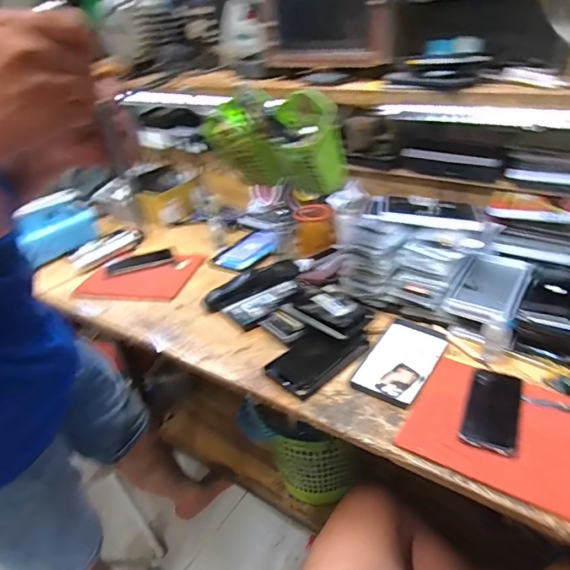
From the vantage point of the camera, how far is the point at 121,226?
4.147ft

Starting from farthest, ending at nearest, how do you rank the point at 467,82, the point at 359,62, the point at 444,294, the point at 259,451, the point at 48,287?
the point at 259,451 > the point at 48,287 > the point at 444,294 > the point at 359,62 > the point at 467,82

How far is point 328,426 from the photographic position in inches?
22.83

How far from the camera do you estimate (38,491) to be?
0.523 meters

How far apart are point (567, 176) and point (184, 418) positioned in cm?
119.3

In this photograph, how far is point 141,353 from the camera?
4.047 ft

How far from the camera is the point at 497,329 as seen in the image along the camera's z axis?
2.064ft

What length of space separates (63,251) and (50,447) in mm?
716

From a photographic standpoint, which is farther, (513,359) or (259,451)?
(259,451)

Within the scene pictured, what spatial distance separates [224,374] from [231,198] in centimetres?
78.1

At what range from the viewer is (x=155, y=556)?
1.057m

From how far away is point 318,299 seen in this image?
76.7cm

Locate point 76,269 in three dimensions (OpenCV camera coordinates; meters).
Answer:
(-0.502, -0.031, 1.059)

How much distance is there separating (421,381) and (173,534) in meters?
0.900

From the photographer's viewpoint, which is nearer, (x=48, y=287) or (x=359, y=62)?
(x=359, y=62)

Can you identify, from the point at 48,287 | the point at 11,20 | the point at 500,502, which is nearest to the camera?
the point at 11,20

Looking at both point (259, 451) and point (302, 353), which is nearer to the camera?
point (302, 353)

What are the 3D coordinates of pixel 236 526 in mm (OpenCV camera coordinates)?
(-138, 691, 1137)

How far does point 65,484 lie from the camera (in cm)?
57.7

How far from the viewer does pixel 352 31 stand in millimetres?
639

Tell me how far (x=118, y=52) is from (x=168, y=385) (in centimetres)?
89.4

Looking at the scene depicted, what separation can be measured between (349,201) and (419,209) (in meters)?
0.233

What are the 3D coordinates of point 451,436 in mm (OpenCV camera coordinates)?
(226, 207, 533)
